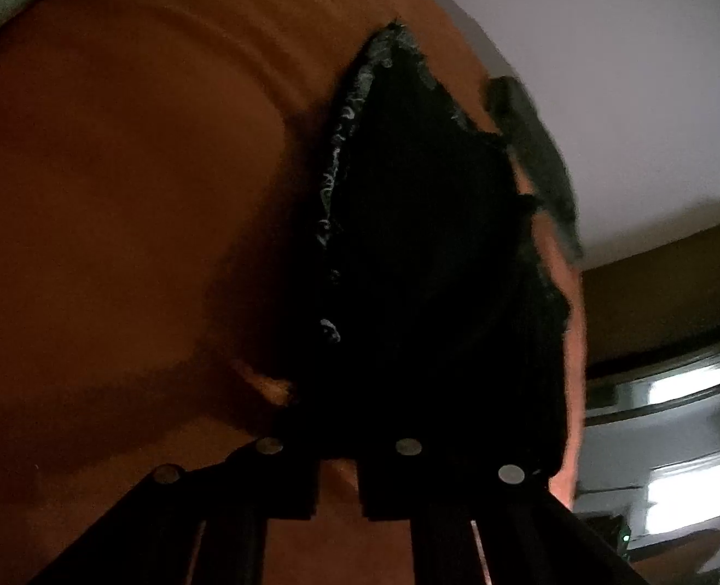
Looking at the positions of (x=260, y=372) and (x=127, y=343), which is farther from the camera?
(x=260, y=372)

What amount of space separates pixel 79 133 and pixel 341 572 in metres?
0.231

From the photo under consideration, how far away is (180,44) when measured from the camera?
0.123 meters

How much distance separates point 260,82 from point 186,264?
120mm

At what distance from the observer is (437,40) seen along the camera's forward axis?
0.508m

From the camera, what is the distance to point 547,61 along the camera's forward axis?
0.909 m

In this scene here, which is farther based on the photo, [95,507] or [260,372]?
[260,372]

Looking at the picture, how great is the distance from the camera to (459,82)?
496 mm

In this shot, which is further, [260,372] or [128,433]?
[260,372]

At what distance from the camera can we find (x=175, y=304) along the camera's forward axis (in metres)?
0.109

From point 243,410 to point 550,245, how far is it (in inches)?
29.01

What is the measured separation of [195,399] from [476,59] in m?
1.042

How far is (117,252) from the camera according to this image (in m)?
0.095

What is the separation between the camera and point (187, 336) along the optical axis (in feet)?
0.363

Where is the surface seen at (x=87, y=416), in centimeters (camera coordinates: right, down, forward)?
(-8.6, 4.0, 7.6)

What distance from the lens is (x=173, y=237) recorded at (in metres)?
0.113

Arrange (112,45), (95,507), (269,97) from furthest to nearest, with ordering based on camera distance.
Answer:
1. (269,97)
2. (112,45)
3. (95,507)

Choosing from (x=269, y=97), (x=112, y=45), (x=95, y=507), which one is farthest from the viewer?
(x=269, y=97)

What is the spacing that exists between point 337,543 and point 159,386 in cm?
11.4

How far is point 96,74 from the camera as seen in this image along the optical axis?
3.49 inches

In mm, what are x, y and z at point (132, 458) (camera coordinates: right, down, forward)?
(-75, 56, 83)

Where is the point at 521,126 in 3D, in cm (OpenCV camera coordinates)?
(39.0, -39.2, 66.9)

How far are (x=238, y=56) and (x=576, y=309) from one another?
2.969ft
